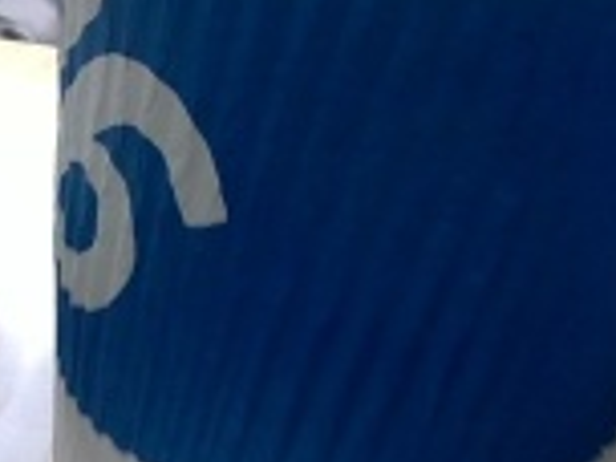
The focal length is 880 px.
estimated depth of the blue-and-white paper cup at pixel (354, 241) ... 7.4 centimeters
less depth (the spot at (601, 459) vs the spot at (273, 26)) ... The spot at (273, 26)
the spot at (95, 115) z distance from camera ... 8.2 centimeters
